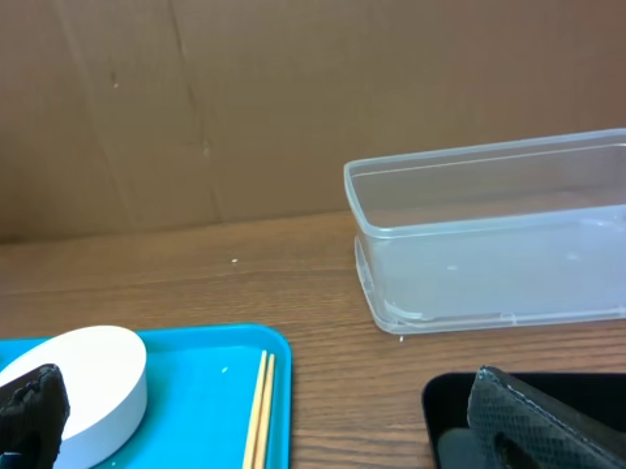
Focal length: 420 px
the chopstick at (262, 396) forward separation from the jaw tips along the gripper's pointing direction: 170 millimeters
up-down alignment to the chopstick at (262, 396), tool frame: 176 millimeters down
